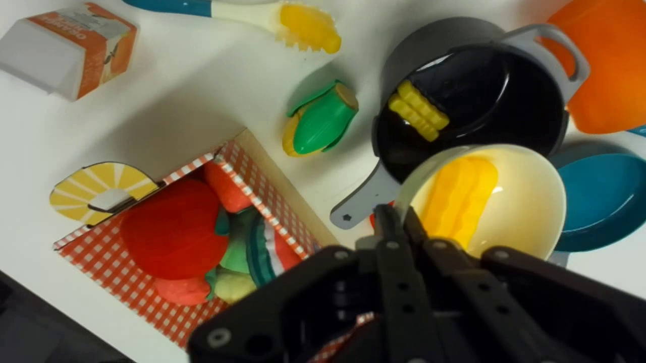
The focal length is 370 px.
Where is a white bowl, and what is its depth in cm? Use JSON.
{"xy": [529, 212], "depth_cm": 18.1}
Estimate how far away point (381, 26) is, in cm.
28.6
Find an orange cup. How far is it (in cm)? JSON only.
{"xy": [610, 66], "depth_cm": 23.3}
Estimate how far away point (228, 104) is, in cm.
33.0
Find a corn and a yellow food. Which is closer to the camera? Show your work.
Corn: pixel (323, 121), depth ≈ 29.0 cm
Yellow food: pixel (459, 196), depth ≈ 18.2 cm
Depths: 18.2 < 29.0
Answer: yellow food
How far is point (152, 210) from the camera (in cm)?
27.8
